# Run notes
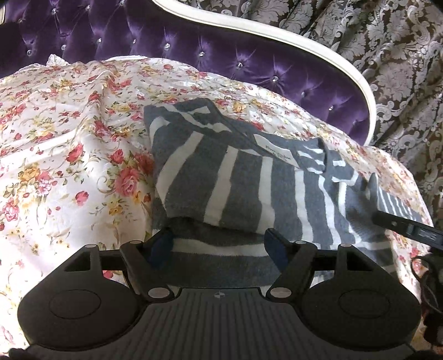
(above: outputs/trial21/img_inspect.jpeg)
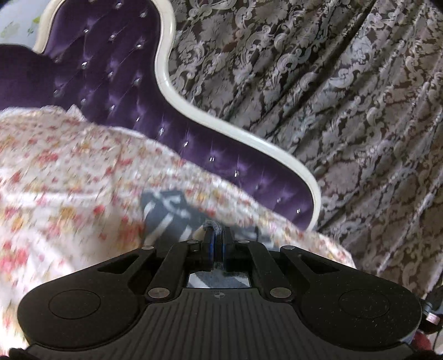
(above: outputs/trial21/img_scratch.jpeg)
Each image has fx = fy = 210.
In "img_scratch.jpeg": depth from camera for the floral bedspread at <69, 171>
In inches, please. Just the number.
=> 13.1
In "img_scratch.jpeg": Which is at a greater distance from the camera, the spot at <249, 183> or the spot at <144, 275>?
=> spot at <249, 183>
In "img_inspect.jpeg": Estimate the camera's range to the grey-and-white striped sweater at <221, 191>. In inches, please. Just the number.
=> 7.0
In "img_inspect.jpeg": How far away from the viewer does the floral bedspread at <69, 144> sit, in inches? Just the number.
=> 7.1
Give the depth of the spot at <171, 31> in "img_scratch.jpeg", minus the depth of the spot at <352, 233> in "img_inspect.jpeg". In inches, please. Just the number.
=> 13.1
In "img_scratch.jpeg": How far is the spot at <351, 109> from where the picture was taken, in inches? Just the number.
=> 23.1
